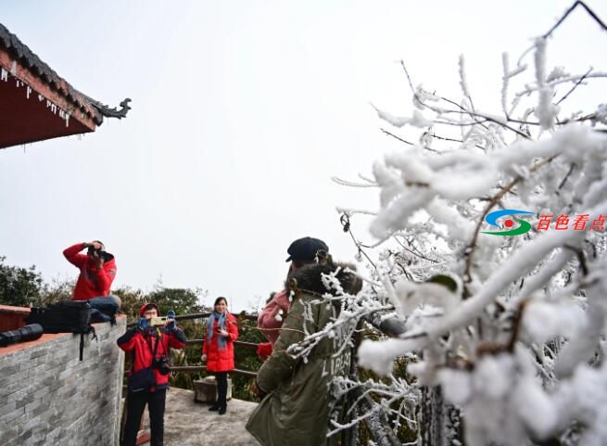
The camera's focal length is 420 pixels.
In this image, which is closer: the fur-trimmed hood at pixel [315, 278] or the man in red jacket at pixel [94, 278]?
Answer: The fur-trimmed hood
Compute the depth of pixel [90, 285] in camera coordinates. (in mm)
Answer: About 4608 millimeters
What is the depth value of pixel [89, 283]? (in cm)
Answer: About 460.4 centimeters
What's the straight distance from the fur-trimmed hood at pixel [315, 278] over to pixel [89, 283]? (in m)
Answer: About 3.041 meters
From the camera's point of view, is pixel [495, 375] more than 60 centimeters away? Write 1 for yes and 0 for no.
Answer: 1
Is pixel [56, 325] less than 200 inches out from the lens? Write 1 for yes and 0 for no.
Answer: 1
